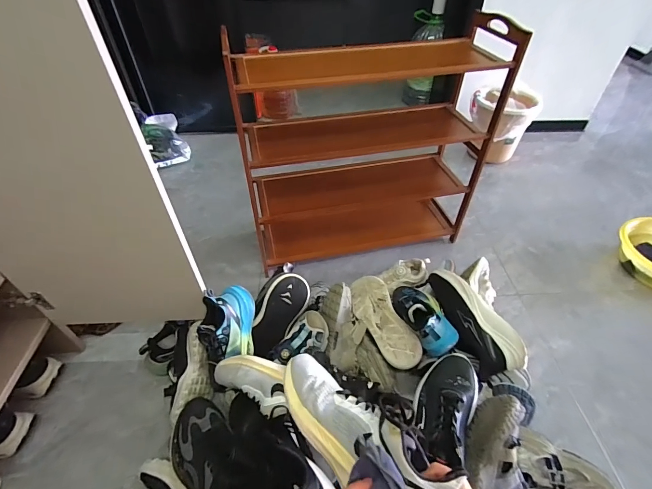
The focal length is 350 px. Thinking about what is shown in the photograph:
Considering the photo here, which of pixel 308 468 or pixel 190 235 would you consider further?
pixel 190 235

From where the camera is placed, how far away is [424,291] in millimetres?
958

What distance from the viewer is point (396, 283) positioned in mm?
1029

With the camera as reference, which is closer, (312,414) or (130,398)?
(312,414)

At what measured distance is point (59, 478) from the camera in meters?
0.738

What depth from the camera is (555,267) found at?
1111mm

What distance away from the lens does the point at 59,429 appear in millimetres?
797

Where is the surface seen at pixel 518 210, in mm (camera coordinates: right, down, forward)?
(742, -132, 1326)

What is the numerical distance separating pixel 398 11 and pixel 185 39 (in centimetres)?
142.4

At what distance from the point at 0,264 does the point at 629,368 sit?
4.822 ft

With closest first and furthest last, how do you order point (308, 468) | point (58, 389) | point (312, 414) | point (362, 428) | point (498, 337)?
point (362, 428) → point (312, 414) → point (308, 468) → point (498, 337) → point (58, 389)

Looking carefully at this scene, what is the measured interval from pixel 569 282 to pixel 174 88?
255.3 cm

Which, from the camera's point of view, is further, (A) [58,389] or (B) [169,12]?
(B) [169,12]

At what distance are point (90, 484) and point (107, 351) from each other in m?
0.301

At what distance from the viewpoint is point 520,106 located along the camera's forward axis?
1414 mm

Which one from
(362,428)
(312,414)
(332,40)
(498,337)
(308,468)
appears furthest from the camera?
(332,40)

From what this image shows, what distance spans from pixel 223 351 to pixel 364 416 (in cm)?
44.1

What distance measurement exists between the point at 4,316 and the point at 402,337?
87.9 cm

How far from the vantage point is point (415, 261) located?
104.2 centimetres

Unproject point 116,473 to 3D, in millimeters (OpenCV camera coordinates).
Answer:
(-458, 501, 761)

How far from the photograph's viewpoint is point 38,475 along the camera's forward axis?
735 mm

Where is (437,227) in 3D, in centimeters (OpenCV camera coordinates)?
(38.2, -5.8, 118.5)

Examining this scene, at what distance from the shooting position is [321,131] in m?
1.037
